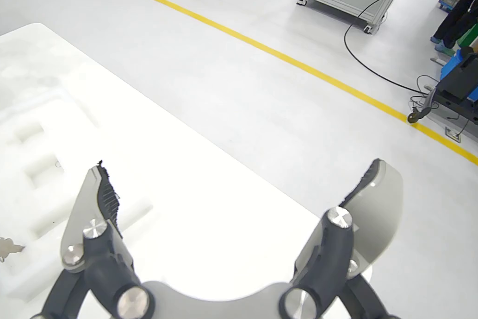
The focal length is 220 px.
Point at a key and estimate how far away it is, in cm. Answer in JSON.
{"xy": [4, 247], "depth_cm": 26.3}
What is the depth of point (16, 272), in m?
0.252
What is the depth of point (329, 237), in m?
0.076
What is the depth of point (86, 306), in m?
0.273
